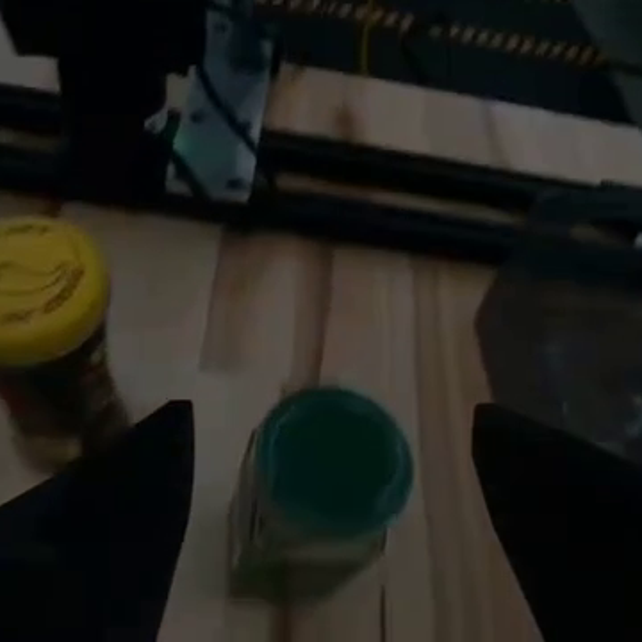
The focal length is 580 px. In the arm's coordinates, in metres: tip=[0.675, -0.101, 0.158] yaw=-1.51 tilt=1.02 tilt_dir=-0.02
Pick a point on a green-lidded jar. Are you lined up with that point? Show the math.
Green-lidded jar: at (327, 468)
Going straight down, the gripper lands at: (298, 516)
Error right in the picture ~ 0.008 m
Error up in the picture ~ 0.014 m
Picture right, in the arm's axes = (cos(yaw), sin(yaw)) = (cos(-1.51), sin(-1.51)) = (0.061, -0.998)
Picture up, in the arm's axes = (-sin(yaw), cos(yaw)) = (0.998, 0.061)
Move = error right * picture right + error up * picture up = 0.008 * (0.061, -0.998) + 0.014 * (0.998, 0.061) = (0.014, -0.007) m
New position = tip + move = (0.675, -0.101) + (0.014, -0.007) = (0.689, -0.108) m
Distance to move = sqrt(0.014**2 + (-0.007)**2) = 0.016 m
Lined up (within 0.02 m)? 0.016 < 0.02, so yes
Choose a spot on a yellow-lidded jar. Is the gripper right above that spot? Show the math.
Yellow-lidded jar: at (34, 309)
Going straight down, the gripper lands at: (298, 516)
Error right in the picture ~ -0.079 m
Error up in the picture ~ 0.054 m
Picture right, in the arm's axes = (cos(yaw), sin(yaw)) = (cos(-1.51), sin(-1.51)) = (0.061, -0.998)
Picture up, in the arm's axes = (-sin(yaw), cos(yaw)) = (0.998, 0.061)
Move = error right * picture right + error up * picture up = -0.079 * (0.061, -0.998) + 0.054 * (0.998, 0.061) = (0.049, 0.082) m
New position = tip + move = (0.675, -0.101) + (0.049, 0.082) = (0.724, -0.019) m
Distance to move = sqrt(0.049**2 + 0.082**2) = 0.096 m
Lined up (within 0.02 m)? 0.096 >= 0.02, so no
